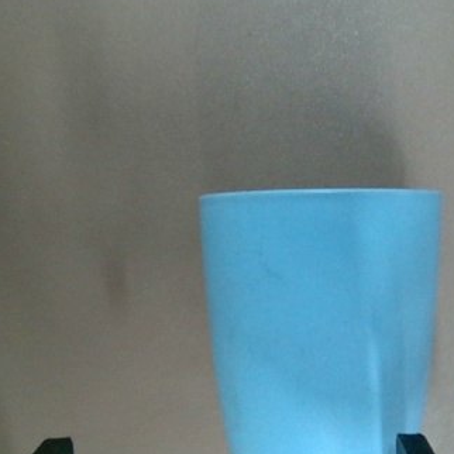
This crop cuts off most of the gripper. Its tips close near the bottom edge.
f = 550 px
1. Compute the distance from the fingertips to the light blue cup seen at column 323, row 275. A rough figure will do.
2 inches from the fingertips.
